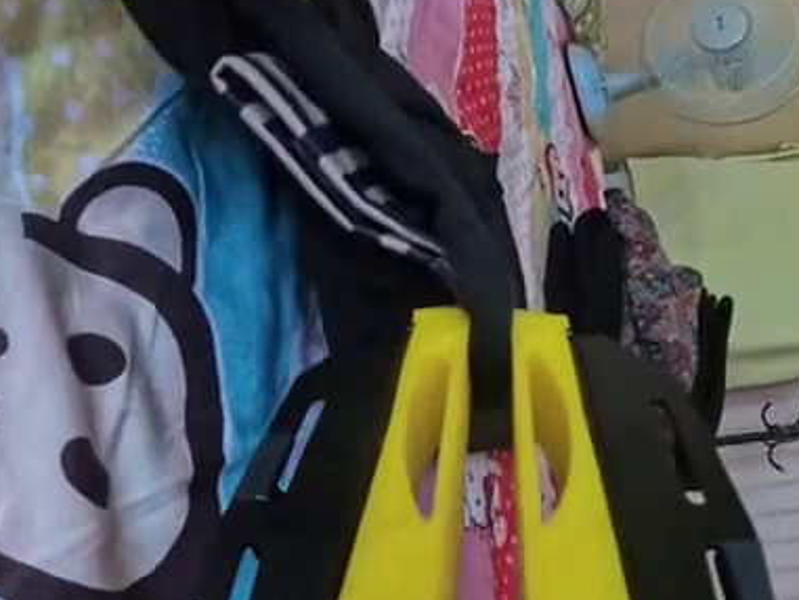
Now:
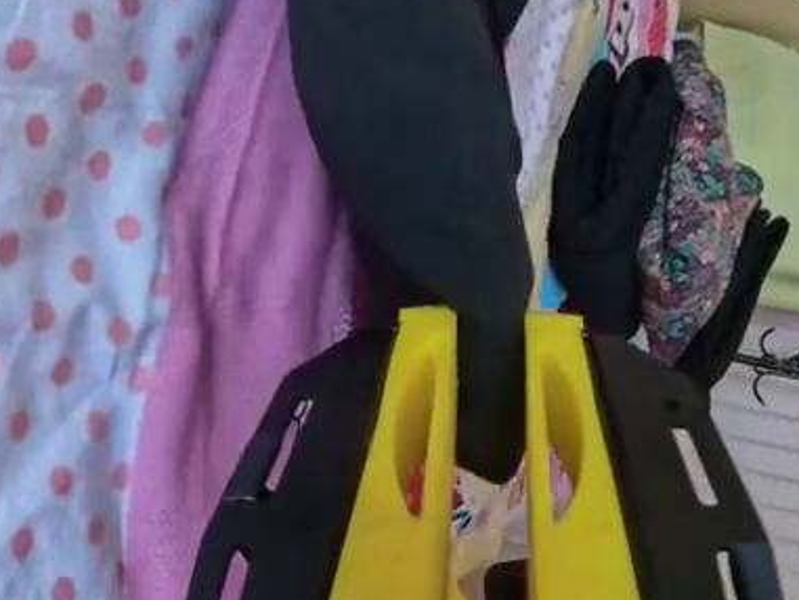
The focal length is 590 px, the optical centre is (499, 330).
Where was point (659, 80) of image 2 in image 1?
[601, 223]
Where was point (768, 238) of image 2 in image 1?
[720, 312]
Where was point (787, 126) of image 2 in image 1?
[723, 222]
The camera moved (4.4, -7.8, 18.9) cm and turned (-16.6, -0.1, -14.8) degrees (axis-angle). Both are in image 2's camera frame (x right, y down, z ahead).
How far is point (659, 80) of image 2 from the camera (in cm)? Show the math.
Match in image 1: (601, 223)
Lens distortion: too large to triangulate
Depth ≈ 59.7 cm
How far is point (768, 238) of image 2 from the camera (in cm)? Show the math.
Match in image 1: (720, 312)
Lens distortion: too large to triangulate
Depth ≈ 71.8 cm
